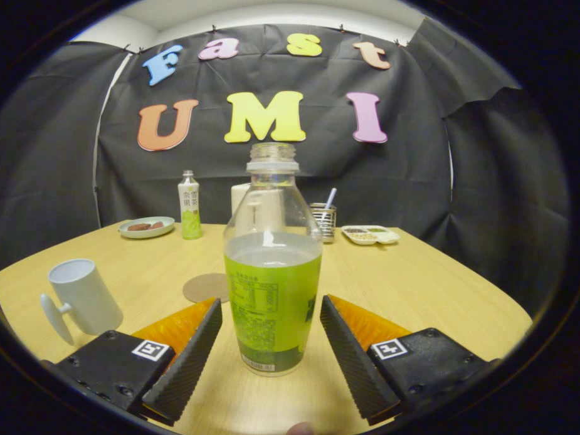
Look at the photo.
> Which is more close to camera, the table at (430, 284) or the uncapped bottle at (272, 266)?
The uncapped bottle.
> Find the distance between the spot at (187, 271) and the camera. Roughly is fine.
Around 34cm.
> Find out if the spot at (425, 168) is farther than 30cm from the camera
Yep.
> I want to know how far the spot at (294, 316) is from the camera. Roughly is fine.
Around 12cm.
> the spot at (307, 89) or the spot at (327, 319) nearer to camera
The spot at (327, 319).
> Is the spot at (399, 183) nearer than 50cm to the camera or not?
Nope.
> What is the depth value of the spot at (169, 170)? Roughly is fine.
Around 75cm.
